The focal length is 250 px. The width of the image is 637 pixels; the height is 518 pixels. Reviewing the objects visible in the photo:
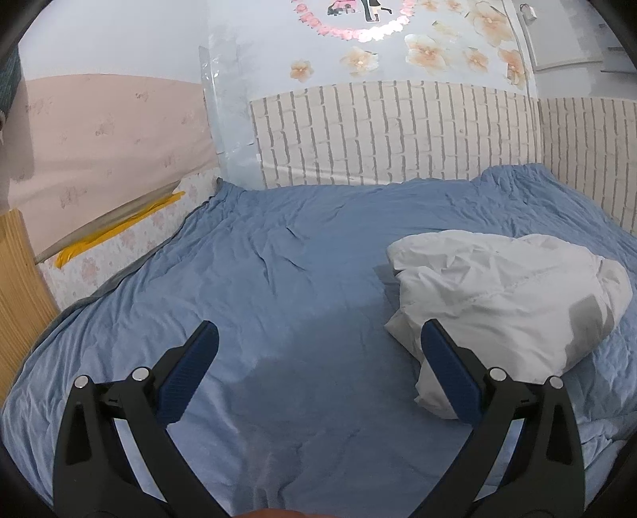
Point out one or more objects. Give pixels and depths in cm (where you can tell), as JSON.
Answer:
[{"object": "sheet", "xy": [287, 303], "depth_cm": 48.5}, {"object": "pink headboard-like panel", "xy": [100, 152]}, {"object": "wooden board", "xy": [20, 279]}, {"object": "garment", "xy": [502, 295]}]

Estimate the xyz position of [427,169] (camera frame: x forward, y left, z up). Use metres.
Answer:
(1.265, -0.627, 0.512)

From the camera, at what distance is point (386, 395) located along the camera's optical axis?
0.926ft

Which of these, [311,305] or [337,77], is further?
[337,77]

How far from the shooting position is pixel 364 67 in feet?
3.30

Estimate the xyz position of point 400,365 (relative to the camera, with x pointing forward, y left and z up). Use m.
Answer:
(0.319, -0.117, -0.156)

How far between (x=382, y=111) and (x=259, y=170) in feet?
2.71

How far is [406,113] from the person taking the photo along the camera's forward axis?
3.656ft

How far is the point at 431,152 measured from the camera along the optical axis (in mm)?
1211

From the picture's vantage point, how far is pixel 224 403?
0.29 metres

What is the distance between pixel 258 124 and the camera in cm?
130.5

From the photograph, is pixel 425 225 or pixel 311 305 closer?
pixel 311 305

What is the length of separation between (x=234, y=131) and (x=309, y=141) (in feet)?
1.62

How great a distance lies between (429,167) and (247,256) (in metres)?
1.14

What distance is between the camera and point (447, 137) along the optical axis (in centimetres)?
114.0

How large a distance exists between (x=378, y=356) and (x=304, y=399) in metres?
0.12

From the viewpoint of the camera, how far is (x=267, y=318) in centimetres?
45.2

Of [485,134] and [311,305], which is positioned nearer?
[311,305]
